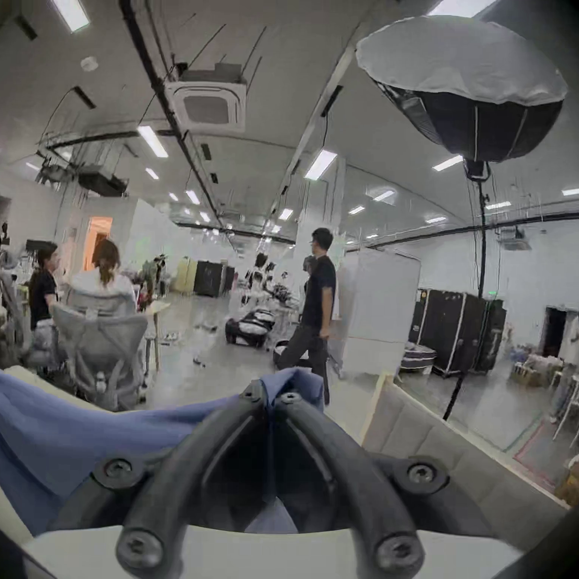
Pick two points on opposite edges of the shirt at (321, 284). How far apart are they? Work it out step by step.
Physical span ≈ 64.3 cm
Endpoints: (314, 327), (327, 255)
Apparent span = √((327 − 314)² + (327 − 255)²) = 73 px
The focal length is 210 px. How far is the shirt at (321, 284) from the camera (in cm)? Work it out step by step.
Depth = focal length × physical span ÷ apparent span = 210 × 64.3 ÷ 73 = 185.0 cm
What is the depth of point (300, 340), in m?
1.910
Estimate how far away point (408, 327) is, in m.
2.641
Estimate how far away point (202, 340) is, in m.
3.281
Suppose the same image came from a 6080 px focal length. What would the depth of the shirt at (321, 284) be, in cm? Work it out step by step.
Depth = focal length × physical span ÷ apparent span = 6080 × 64.3 ÷ 73 = 5355.4 cm
